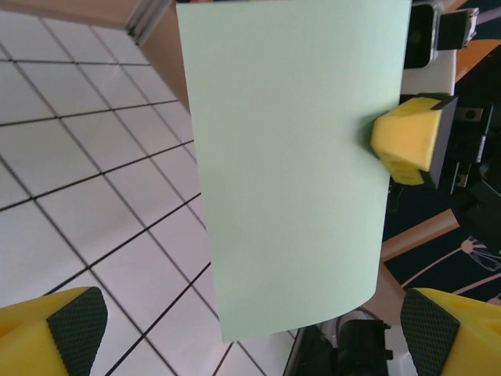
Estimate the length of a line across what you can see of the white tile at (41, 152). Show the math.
Actual span ≈ 9.5 cm
Edge pixels: (19, 124), (66, 184)
Apparent span = √((66 − 19)² + (184 − 124)²) = 76 px
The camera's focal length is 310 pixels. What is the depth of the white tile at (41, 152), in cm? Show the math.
Distance = focal length × actual span / apparent span = 310 × 9.5 / 76 = 38.8 cm
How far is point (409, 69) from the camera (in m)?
0.23
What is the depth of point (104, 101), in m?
0.52
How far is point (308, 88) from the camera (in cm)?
15.9
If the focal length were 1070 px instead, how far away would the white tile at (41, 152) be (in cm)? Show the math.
Distance = focal length × actual span / apparent span = 1070 × 9.5 / 76 = 133.8 cm
